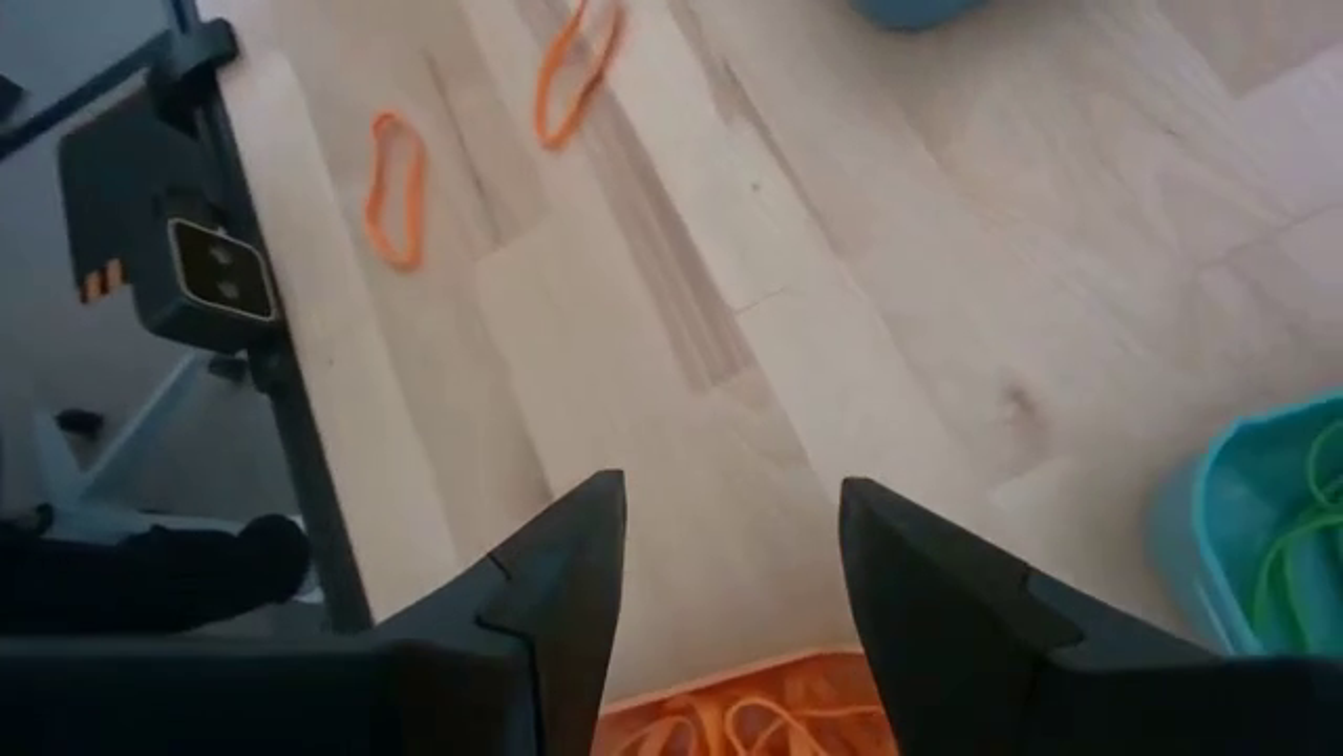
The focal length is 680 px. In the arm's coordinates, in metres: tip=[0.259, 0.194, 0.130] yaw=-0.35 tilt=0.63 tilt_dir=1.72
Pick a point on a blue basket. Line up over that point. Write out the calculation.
Blue basket: pixel (1228, 502)
Where the gripper would land: (834, 504)
Gap right in the image ≈ 0.117 m
Gap up in the image ≈ 0.000 m
Image right, in the arm's axes = (cos(yaw), sin(yaw)) = (cos(-0.35), sin(-0.35)) = (0.939, -0.343)
Image up, in the arm's axes = (-sin(yaw), cos(yaw)) = (0.343, 0.939)
Move = gap right * image right + gap up * image up = 0.117 * (0.939, -0.343) + 0.000 * (0.343, 0.939) = (0.110, -0.040) m
New position = tip + move = (0.259, 0.194) + (0.110, -0.040) = (0.369, 0.154) m
Distance to move = sqrt(0.110^2 + (-0.040)^2) = 0.117 m
Lined up to begin with (within 0.02 m)? 0.117 >= 0.02, so no
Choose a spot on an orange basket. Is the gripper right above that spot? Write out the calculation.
Orange basket: pixel (794, 706)
Where the gripper would land: (834, 504)
Gap right in the image ≈ -0.012 m
Gap up in the image ≈ -0.062 m
Image right, in the arm's axes = (cos(yaw), sin(yaw)) = (cos(-0.35), sin(-0.35)) = (0.939, -0.343)
Image up, in the arm's axes = (-sin(yaw), cos(yaw)) = (0.343, 0.939)
Move = gap right * image right + gap up * image up = -0.012 * (0.939, -0.343) + (-0.062) * (0.343, 0.939) = (-0.033, -0.054) m
New position = tip + move = (0.259, 0.194) + (-0.033, -0.054) = (0.226, 0.140) m
Distance to move = sqrt((-0.033)^2 + (-0.054)^2) = 0.063 m
Lined up (within 0.02 m)? 0.063 >= 0.02, so no
